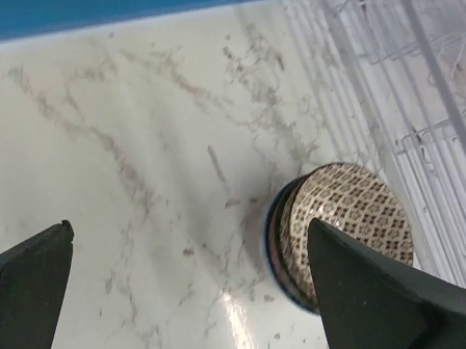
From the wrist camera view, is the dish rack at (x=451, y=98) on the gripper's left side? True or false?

False.

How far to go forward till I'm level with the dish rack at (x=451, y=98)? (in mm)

178

